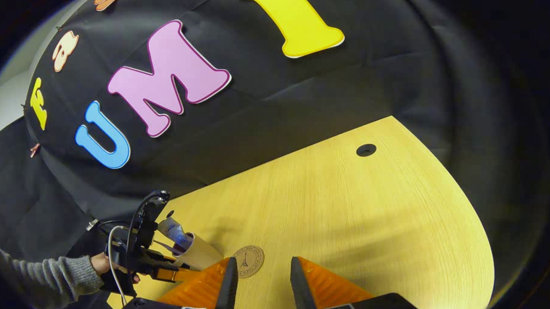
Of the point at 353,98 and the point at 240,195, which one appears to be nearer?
the point at 353,98

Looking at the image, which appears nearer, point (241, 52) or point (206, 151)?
point (241, 52)

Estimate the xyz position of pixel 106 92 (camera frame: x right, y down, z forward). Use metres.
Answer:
(-0.555, -0.266, 0.441)

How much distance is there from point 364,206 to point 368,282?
0.151 m

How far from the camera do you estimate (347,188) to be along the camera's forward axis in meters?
0.365

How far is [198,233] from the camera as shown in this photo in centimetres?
50.3

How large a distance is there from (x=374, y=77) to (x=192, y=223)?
744 millimetres

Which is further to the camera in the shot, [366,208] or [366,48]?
[366,48]

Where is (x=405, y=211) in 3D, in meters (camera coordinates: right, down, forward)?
(0.209, 0.094, 0.243)

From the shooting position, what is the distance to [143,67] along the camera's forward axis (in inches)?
16.21

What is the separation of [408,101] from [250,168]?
0.578 metres

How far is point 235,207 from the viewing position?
0.521 metres

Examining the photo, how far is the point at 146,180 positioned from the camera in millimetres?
720

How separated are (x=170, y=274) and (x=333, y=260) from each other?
27.4 centimetres

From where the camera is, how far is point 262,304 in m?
0.220

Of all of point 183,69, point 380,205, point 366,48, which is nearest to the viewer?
point 380,205

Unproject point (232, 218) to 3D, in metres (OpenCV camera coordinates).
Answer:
(-0.114, 0.194, 0.484)

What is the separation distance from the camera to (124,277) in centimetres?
17.6

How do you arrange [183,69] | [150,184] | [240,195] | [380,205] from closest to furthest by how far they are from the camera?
1. [380,205]
2. [183,69]
3. [240,195]
4. [150,184]

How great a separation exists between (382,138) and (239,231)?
43.3 cm

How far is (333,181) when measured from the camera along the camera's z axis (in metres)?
0.405

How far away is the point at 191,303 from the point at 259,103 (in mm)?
499

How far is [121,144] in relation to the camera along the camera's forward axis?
57.8 cm
